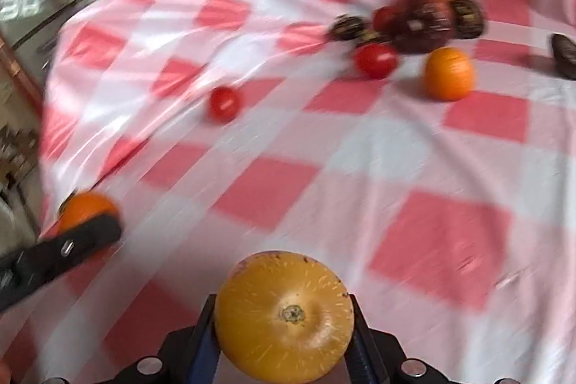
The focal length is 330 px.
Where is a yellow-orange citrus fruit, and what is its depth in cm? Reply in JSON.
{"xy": [282, 318], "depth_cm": 9.2}
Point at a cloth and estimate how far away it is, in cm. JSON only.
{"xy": [525, 228], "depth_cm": 12.4}
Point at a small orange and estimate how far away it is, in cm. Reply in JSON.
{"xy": [450, 72], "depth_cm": 18.3}
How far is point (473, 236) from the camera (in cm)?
13.4
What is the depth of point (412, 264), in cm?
13.8
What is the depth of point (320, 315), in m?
0.093
